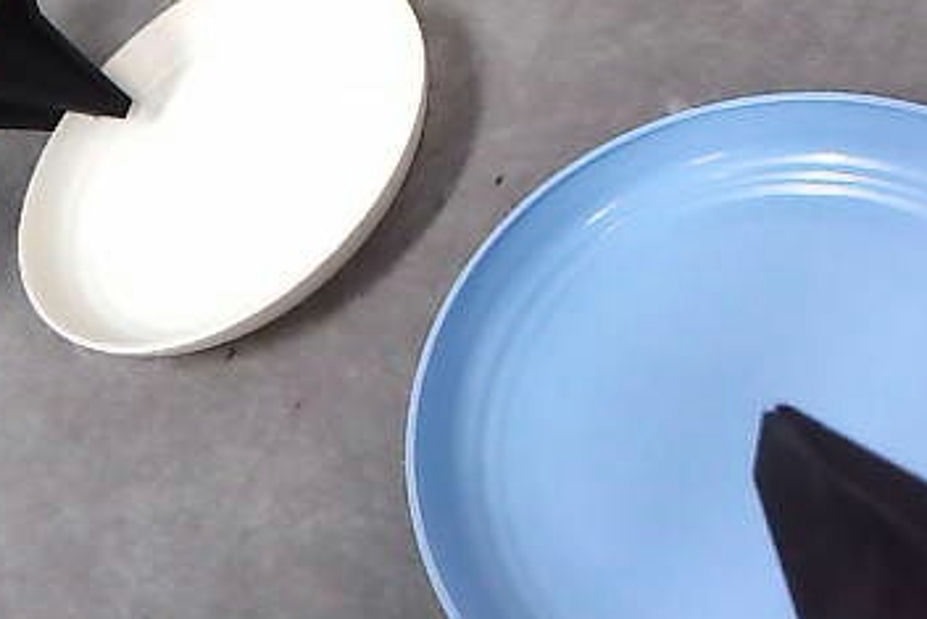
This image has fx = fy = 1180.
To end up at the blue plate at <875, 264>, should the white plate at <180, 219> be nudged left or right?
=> right
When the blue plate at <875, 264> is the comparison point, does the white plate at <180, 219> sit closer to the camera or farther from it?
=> farther
